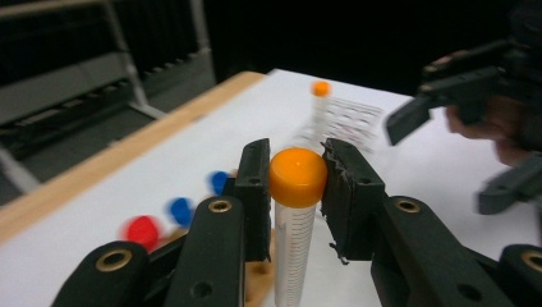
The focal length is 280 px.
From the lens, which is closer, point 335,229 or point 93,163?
point 335,229

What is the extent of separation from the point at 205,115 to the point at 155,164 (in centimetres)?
18.0

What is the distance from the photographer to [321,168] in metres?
0.094

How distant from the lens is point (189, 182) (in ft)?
1.256

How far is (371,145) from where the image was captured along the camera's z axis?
434 mm

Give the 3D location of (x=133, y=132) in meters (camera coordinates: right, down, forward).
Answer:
(-0.821, -0.129, 1.653)

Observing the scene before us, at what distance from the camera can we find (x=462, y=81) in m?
0.201

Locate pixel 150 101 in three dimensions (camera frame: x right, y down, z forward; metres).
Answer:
(-0.855, -0.370, 1.959)

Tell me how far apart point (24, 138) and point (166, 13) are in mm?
1384

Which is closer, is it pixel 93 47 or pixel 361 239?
pixel 361 239

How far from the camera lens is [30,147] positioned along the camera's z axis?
1573 mm

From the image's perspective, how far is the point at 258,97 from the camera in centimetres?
57.5

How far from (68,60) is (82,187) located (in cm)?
175.7

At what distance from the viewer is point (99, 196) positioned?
1.209ft

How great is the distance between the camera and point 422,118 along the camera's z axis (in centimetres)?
21.8

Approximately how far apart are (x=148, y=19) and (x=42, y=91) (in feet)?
3.493

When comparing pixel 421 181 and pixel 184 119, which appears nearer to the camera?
pixel 421 181
